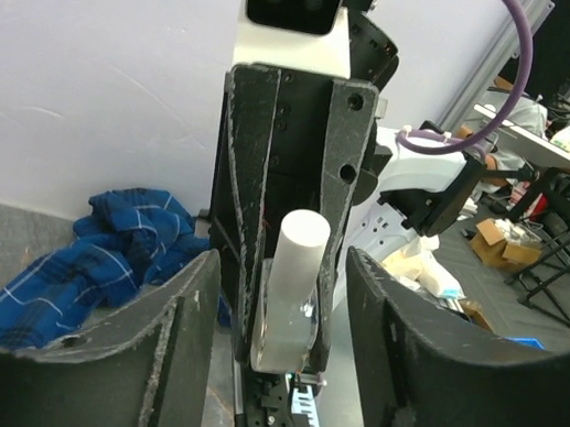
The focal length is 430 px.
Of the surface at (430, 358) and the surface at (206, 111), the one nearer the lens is the surface at (430, 358).
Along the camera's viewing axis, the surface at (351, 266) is 14 centimetres out.
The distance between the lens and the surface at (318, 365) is 16 centimetres.
